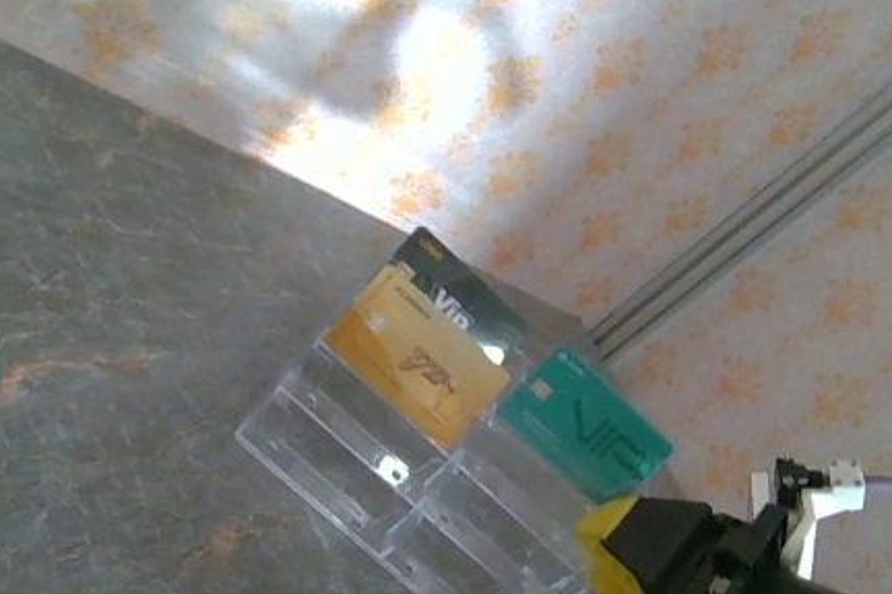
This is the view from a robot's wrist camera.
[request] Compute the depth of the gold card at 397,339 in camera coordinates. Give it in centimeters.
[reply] 44 centimeters
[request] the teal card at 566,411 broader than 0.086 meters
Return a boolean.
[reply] false
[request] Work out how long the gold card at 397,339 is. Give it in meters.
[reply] 0.09 meters
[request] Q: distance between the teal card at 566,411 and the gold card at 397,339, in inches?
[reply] 4 inches
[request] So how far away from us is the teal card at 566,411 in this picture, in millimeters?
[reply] 456 millimeters
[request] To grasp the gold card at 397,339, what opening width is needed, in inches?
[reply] 2 inches
